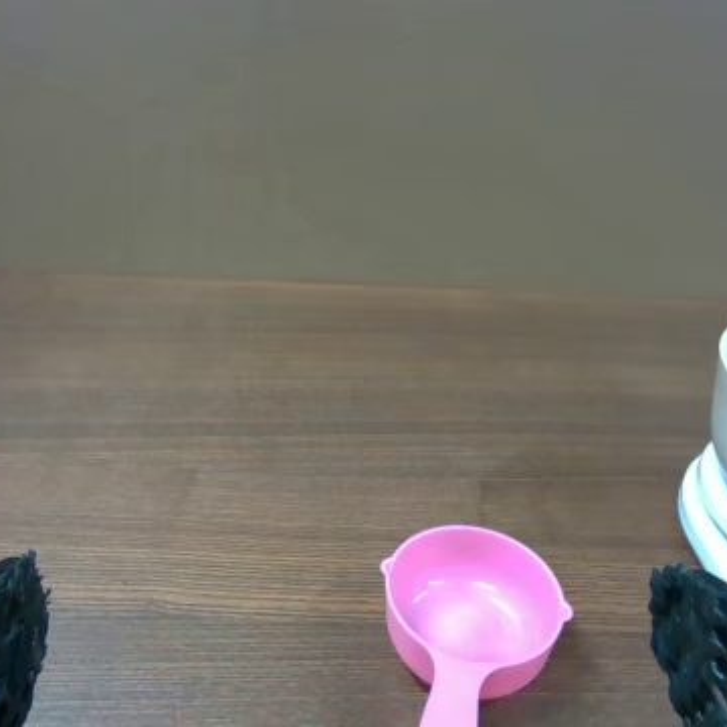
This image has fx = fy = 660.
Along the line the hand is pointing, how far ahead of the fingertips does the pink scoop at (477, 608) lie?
~14.5 centimeters
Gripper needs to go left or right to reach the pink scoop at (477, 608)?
Right
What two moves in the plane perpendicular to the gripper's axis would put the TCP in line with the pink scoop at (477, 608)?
5.1 centimeters to the right / 15.5 centimeters down
